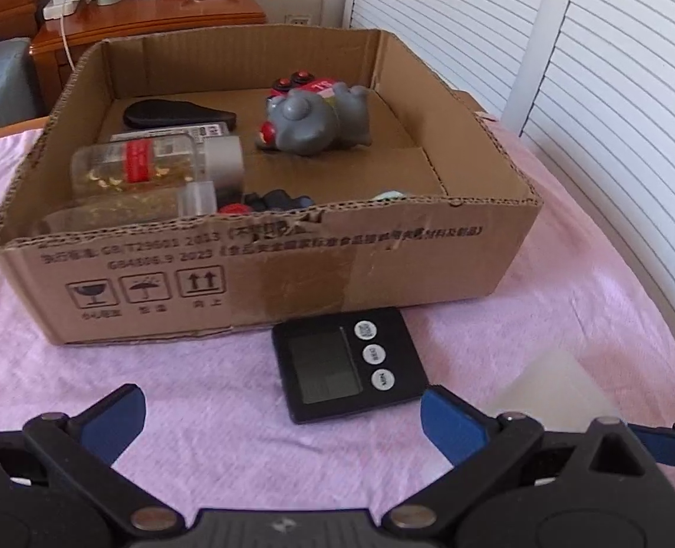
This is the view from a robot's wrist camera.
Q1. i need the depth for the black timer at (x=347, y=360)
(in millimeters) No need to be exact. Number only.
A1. 208

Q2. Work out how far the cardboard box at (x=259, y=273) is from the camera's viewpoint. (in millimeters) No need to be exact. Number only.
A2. 185

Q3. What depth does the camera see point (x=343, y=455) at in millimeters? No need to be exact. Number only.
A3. 185

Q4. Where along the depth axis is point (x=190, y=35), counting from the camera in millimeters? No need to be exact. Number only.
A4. 310

